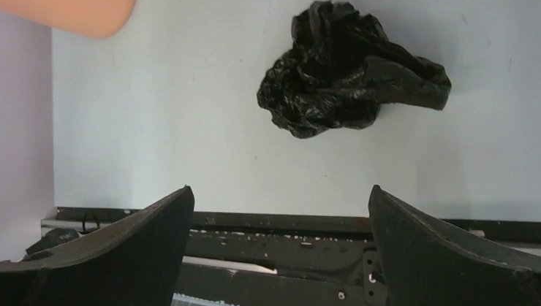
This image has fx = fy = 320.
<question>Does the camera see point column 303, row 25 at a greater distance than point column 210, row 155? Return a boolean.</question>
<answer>false</answer>
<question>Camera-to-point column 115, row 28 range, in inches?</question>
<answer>About 26.3 inches from the camera.</answer>
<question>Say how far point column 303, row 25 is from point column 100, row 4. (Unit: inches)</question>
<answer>It's about 17.2 inches.</answer>
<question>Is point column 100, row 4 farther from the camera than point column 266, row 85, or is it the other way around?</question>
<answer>I'd go with point column 100, row 4.</answer>
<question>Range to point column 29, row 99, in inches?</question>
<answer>32.1 inches, roughly.</answer>
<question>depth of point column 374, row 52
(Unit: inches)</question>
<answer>Approximately 13.6 inches.</answer>
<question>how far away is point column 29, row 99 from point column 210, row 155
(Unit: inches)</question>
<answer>Around 23.2 inches, point to point.</answer>
